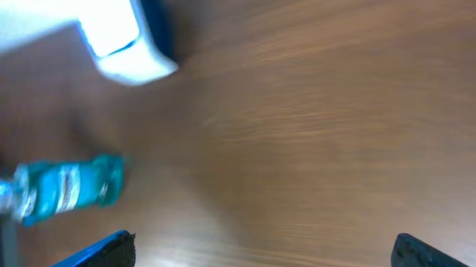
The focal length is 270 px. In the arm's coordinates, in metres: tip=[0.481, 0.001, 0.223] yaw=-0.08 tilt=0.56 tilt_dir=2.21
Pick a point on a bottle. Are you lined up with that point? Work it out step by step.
Bottle: pixel (52, 188)
Spot straight below the gripper: (340, 176)
Offset right in the picture ≈ -0.352 m
Offset up in the picture ≈ -0.024 m
Picture right, in the arm's axes = (cos(yaw), sin(yaw)) = (cos(-0.08), sin(-0.08)) = (0.997, -0.080)
Picture up, in the arm's axes = (-sin(yaw), cos(yaw)) = (0.080, 0.997)
Move = offset right · picture right + offset up · picture up = -0.352 · (0.997, -0.080) + (-0.024) · (0.080, 0.997) = (-0.353, 0.004) m
Goal = tip + move = (0.481, 0.001) + (-0.353, 0.004) = (0.128, 0.005) m
Distance to move = √((-0.353)² + 0.004²) = 0.353 m
Lined up (within 0.02 m)? 0.353 ≥ 0.02, so no
